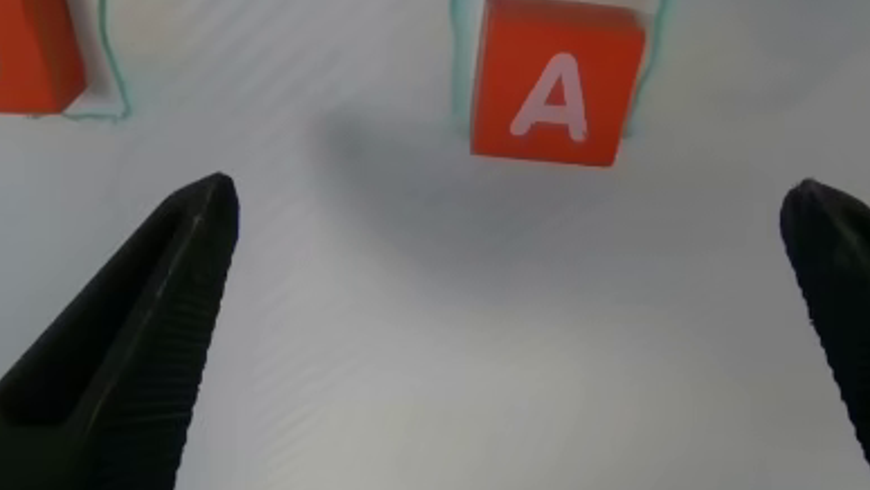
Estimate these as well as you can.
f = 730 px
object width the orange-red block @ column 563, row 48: 0.030 metres.
